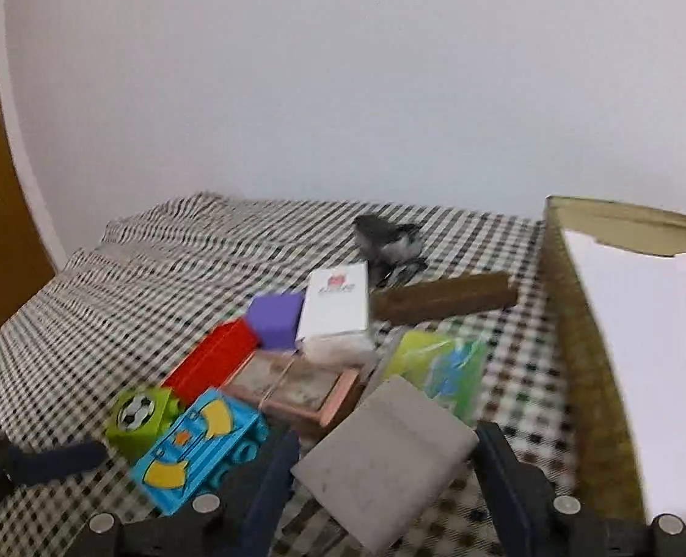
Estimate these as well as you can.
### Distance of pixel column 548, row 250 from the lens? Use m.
0.249 meters

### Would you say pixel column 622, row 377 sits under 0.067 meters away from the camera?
No

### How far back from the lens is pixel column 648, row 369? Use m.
0.160 meters

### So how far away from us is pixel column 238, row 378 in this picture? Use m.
0.199 meters

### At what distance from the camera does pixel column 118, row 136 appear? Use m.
0.644 meters

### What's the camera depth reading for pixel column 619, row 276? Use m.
0.235 meters

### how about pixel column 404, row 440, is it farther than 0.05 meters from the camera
Yes

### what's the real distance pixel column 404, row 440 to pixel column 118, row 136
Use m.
0.815 meters

